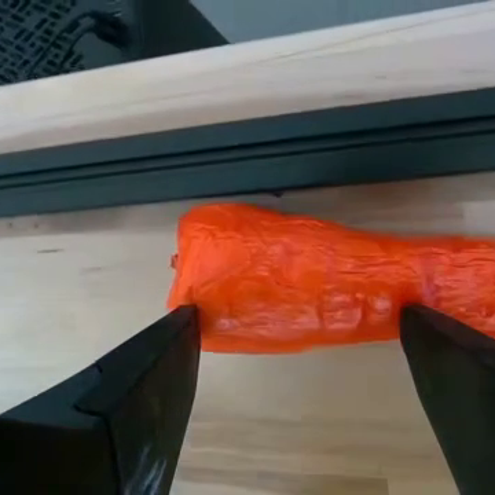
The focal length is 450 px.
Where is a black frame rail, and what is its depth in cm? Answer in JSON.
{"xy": [271, 138], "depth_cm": 12.1}
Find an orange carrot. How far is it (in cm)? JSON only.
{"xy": [395, 292], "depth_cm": 10.8}
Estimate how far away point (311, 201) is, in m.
0.134
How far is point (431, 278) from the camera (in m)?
0.108
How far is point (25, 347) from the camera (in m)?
0.159
